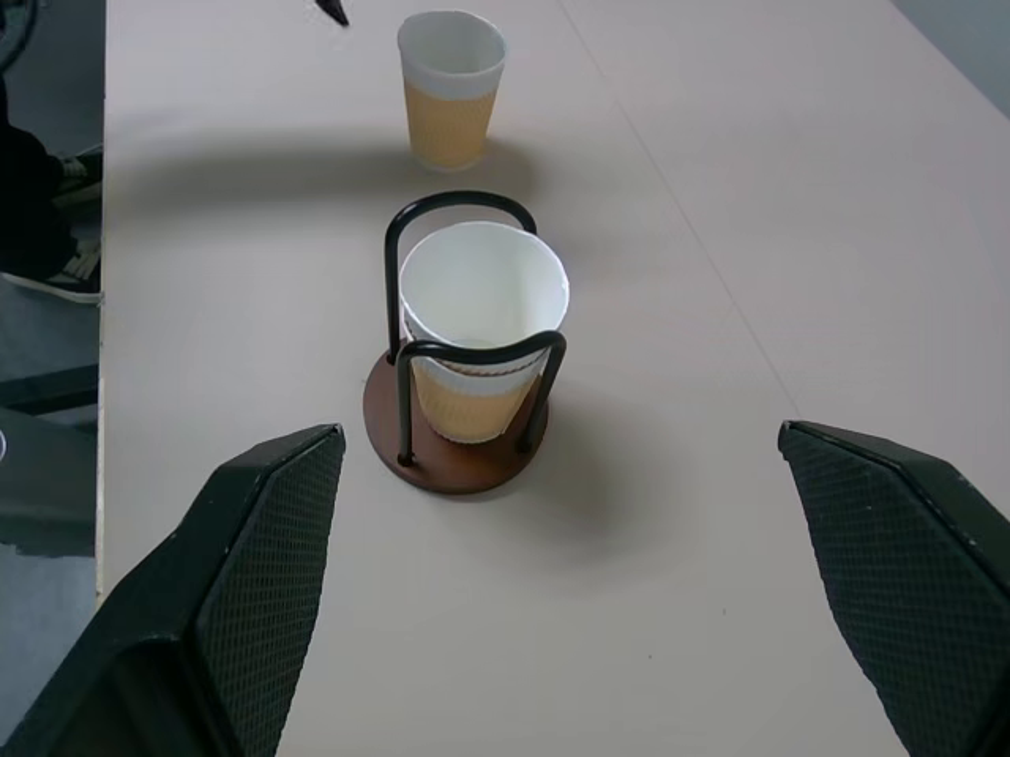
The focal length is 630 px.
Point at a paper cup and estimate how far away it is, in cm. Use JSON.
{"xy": [450, 48], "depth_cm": 40.9}
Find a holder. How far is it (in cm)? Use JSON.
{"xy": [430, 461], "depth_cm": 32.8}
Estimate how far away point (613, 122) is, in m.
0.49
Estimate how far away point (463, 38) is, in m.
0.41
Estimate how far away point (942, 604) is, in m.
0.07
